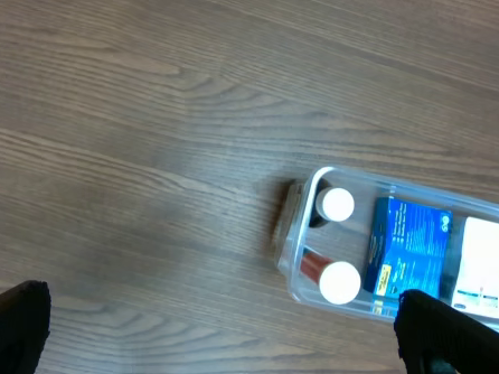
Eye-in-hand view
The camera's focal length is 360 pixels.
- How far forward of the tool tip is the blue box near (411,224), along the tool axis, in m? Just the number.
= 0.276
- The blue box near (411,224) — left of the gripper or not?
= no
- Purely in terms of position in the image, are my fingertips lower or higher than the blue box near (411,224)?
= lower
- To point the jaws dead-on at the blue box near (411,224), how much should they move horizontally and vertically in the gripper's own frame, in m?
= 0.216 right, then 0.162 down
